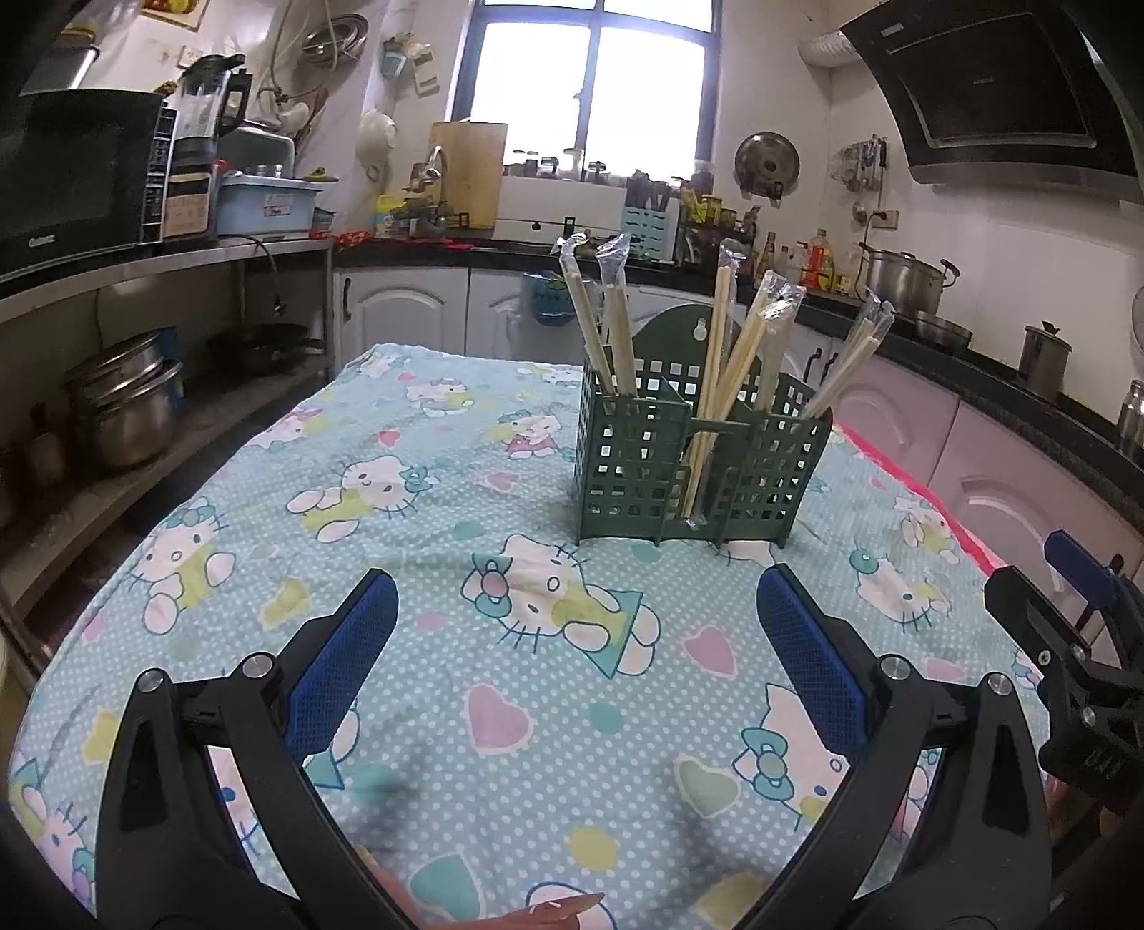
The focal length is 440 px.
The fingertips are nine centimetres off the work surface.
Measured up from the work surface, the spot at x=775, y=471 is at six centimetres.
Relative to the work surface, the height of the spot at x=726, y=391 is ten centimetres.
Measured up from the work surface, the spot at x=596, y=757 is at zero centimetres.
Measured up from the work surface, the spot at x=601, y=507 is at two centimetres.
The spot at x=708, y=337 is thirteen centimetres above the work surface.
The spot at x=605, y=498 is three centimetres above the work surface.
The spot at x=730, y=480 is five centimetres above the work surface.
